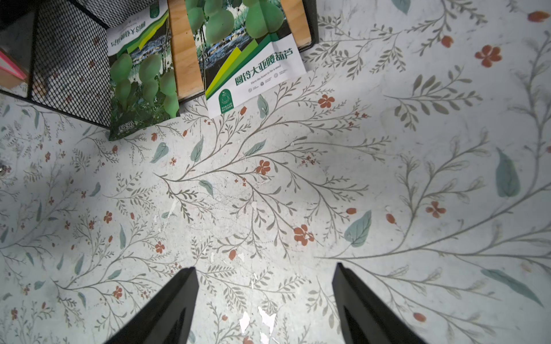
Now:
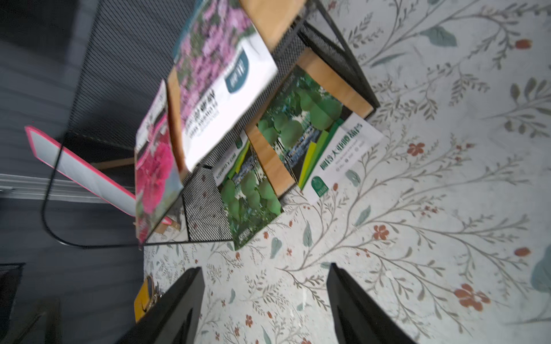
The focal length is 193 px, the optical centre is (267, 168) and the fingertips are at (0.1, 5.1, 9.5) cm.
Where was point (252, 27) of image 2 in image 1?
out of view
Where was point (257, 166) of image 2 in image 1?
[167, 51]
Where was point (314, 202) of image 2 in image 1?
[216, 119]
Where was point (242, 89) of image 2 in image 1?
out of view
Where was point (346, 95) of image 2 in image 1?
[293, 10]
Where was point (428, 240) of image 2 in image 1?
[296, 185]
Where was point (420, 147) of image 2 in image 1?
[330, 101]
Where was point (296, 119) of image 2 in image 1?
[230, 11]
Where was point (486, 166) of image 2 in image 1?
[365, 138]
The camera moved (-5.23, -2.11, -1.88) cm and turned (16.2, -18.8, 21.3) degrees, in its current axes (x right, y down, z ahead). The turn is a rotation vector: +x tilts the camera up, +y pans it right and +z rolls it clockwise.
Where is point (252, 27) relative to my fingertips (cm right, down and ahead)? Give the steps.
Match in image 1: out of view, so can't triangulate
Depth ≈ 14.0 cm
Right of the camera ≈ -1.0 cm
Down from the camera ≈ -9.5 cm
From the fingertips = (right, down, depth) - fingertips = (-1.0, -9.5, 14.0) - (0.1, 5.1, 9.5) = (-1.1, -14.6, 4.5) cm
Between the fingers? no
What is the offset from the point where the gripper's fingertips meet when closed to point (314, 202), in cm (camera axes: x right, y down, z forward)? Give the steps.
Match in image 1: (216, 119)
Lens distortion: small
With the camera's turn undone = (216, 119) rotated by (-16.2, 18.8, -21.3) degrees = (276, 184)
Shift in x = 276 - 314 = -38 px
Pixels from centre = 276 - 267 = 9 px
Depth = (focal length × move right - pixels from centre × move ahead) / shift = (193 × (-5.23) - 9 × (-1.88)) / (-38) = (-1009.39 - (-16.92)) / (-38) = -992.47 / (-38) = 26.1 cm
Right of the camera ≈ 6.4 cm
Down from the camera ≈ 4.3 cm
From the fingertips = (right, down, depth) - fingertips = (6.4, 4.3, 26.1) - (0.1, 5.1, 9.5) = (6.3, -0.8, 16.6) cm
Between the fingers? no
